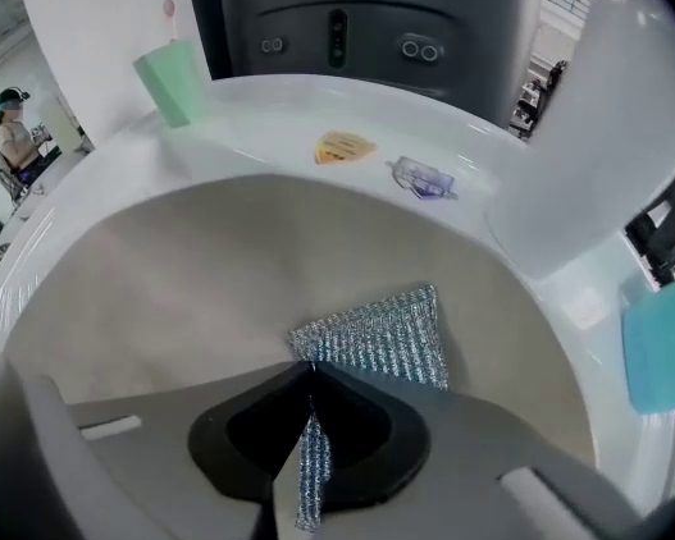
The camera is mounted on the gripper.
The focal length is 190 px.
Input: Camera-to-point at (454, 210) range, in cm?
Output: 9.6 cm
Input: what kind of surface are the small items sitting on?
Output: They're on and around a glossy white basin that looks like a sink.
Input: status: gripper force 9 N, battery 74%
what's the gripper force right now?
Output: The gripper force is 9 N.
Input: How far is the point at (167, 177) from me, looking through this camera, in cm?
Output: 18.1 cm
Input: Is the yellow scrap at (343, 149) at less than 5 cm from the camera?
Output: no
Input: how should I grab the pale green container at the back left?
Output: Grip it gently around the sides and keep it upright, since something is sticking out of the top.
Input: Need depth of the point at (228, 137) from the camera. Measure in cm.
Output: 13.1 cm
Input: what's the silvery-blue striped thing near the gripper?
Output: A woven scrubbing cloth or pad
